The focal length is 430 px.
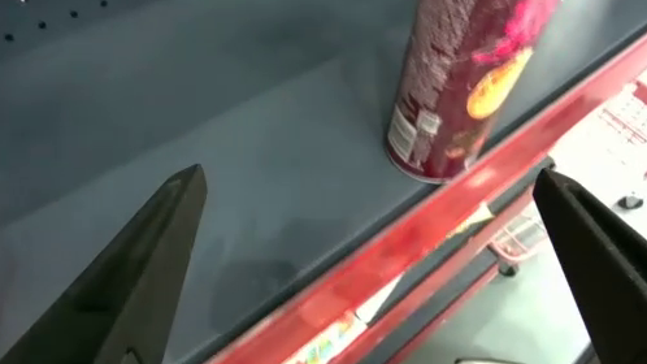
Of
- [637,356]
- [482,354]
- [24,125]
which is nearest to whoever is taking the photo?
[637,356]

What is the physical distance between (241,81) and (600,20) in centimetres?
34.1

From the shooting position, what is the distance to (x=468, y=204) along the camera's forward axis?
1.016 feet

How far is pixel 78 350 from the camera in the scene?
0.071 m

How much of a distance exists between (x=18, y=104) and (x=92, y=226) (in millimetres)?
128

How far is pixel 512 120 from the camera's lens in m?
0.323

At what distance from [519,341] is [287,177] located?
1.153m

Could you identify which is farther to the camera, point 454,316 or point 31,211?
point 454,316

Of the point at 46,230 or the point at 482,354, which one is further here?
the point at 482,354

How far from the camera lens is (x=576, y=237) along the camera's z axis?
10.5 cm

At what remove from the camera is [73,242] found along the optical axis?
263 millimetres

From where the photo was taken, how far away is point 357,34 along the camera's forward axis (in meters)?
0.375

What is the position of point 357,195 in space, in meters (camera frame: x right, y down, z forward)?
(0.024, 0.010, 0.284)

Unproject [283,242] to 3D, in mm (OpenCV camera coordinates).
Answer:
(-24, 38, 264)

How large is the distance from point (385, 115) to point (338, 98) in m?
0.039

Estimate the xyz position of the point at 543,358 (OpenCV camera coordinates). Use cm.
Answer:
(62.2, 49.7, 114.9)

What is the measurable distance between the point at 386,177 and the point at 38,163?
0.773 ft

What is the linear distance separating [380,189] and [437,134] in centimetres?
5.4

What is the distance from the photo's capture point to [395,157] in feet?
0.971

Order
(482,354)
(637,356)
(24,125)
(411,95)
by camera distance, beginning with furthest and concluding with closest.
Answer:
(482,354) → (24,125) → (411,95) → (637,356)

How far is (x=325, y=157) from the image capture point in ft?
0.990

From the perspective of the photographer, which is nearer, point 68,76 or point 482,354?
point 68,76

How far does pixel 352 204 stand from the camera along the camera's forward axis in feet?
0.920
